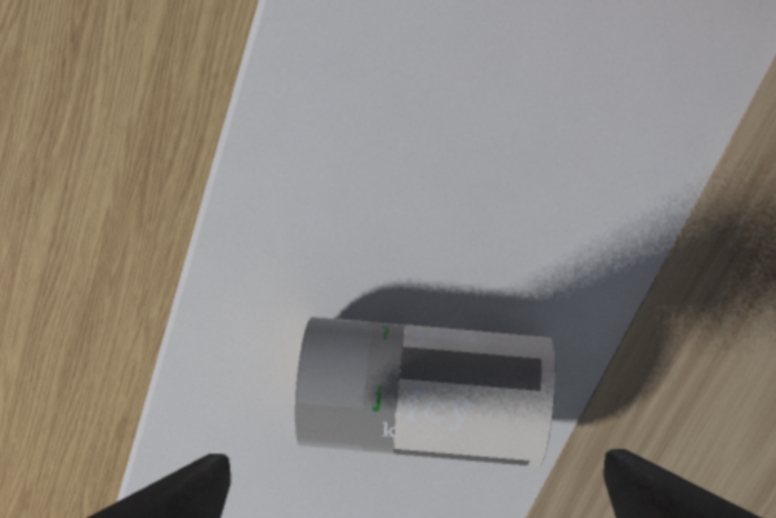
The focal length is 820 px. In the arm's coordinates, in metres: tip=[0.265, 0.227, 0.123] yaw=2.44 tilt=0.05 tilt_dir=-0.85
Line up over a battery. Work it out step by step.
Battery: at (424, 391)
Going straight down, the gripper lands at: (422, 417)
Gap right in the image ≈ 0.000 m
Gap up in the image ≈ 0.006 m
Image right, in the arm's axes = (cos(yaw), sin(yaw)) = (cos(2.44), sin(2.44)) = (-0.764, 0.645)
Image up, in the arm's axes = (-sin(yaw), cos(yaw)) = (-0.645, -0.764)
Move = gap right × image right + gap up × image up = 0.000 × (-0.764, 0.645) + 0.006 × (-0.645, -0.764) = (-0.004, -0.005) m
New position = tip + move = (0.265, 0.227) + (-0.004, -0.005) = (0.261, 0.222) m
Length of the move = √((-0.004)² + (-0.005)²) = 0.006 m
Lined up already (within 0.02 m)? 0.006 < 0.02, so yes
